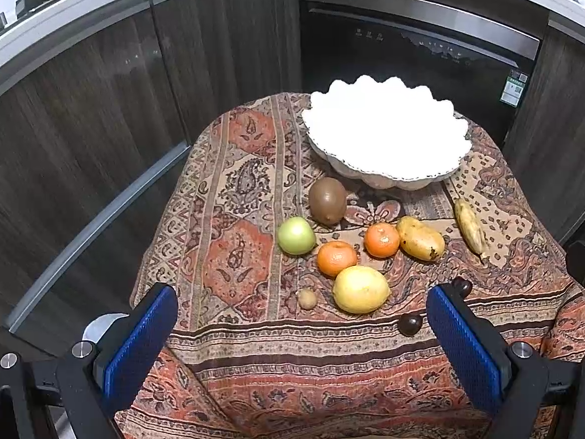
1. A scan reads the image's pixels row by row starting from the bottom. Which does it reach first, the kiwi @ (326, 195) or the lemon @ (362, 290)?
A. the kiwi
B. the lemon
B
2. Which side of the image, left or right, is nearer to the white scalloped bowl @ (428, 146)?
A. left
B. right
B
